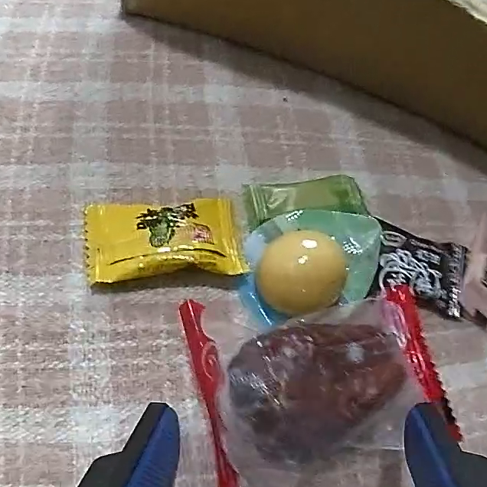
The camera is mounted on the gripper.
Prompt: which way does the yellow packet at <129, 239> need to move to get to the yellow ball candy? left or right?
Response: Right

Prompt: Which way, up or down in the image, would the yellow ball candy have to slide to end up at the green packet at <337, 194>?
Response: Up

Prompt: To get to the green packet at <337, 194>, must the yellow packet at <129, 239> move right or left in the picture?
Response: Right

